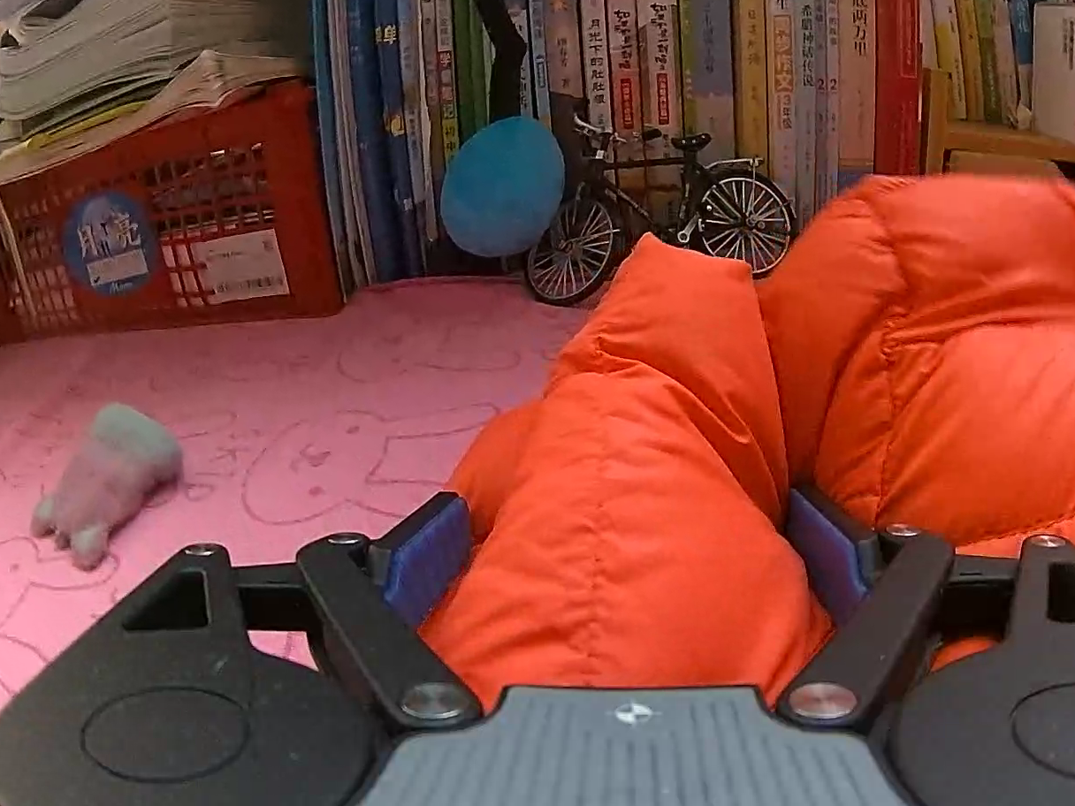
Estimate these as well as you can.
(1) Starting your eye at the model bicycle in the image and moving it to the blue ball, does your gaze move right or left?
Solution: left
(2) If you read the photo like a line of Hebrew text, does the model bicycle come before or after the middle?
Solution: before
